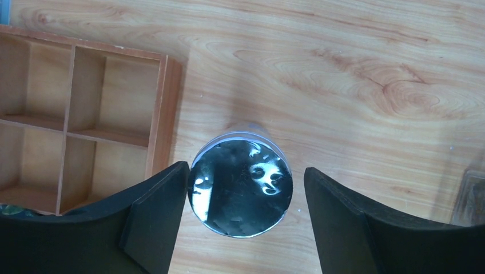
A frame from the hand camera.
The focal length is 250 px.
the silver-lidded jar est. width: 57 mm
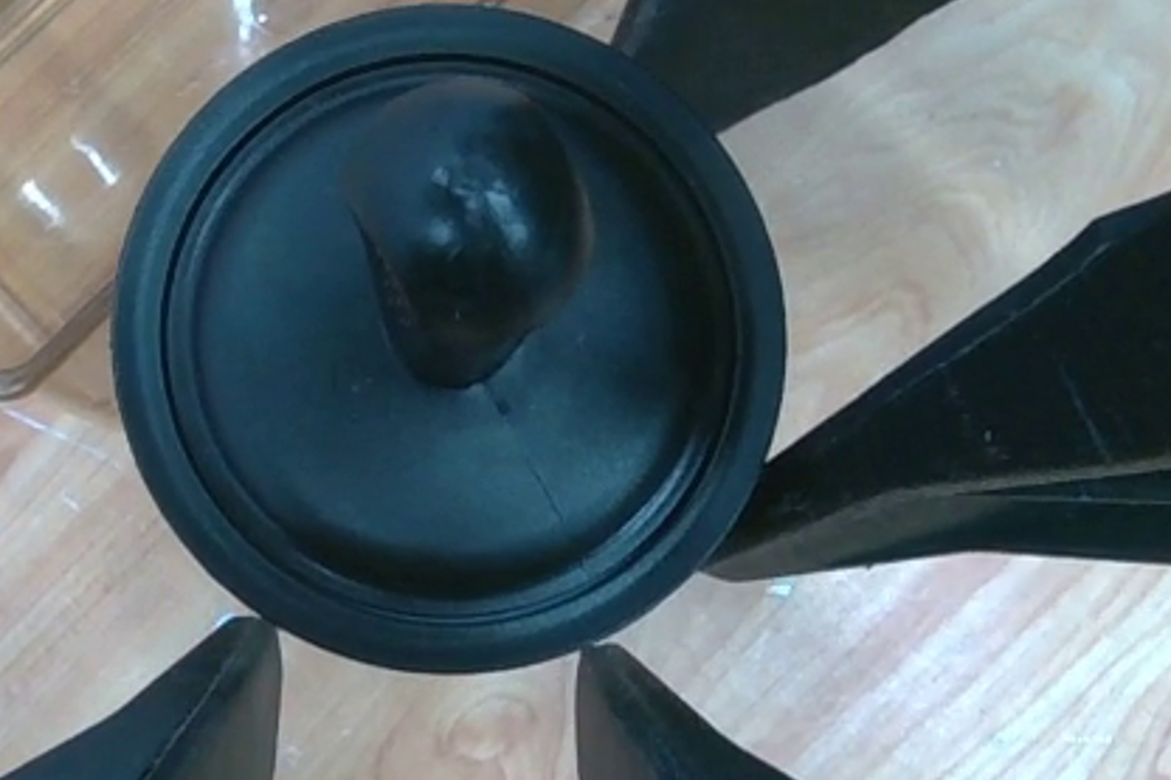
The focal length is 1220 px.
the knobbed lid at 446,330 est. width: 58 mm
